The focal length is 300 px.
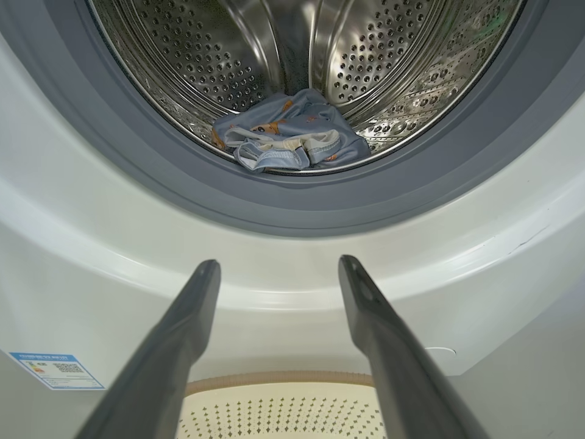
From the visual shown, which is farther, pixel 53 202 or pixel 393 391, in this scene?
pixel 53 202

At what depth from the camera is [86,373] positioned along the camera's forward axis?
13.27 inches

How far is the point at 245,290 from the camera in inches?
10.92

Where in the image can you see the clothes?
(288,131)

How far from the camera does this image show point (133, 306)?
256mm

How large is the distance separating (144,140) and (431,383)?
0.633 feet

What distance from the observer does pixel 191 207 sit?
0.705 ft

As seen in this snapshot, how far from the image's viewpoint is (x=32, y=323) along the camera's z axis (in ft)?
0.846

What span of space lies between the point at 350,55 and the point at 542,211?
390 millimetres

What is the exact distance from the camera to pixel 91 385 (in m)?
0.365

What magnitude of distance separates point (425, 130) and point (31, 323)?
0.397 metres

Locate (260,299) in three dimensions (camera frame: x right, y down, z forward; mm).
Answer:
(-30, 74, 280)

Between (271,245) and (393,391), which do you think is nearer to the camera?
(393,391)

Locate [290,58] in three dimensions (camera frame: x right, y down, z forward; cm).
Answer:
(-0.3, -26.4, 47.7)

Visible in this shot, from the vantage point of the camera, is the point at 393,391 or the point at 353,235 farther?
the point at 353,235

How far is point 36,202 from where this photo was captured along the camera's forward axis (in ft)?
0.629

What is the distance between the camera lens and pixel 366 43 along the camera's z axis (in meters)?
0.483

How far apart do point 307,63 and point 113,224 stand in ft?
1.337
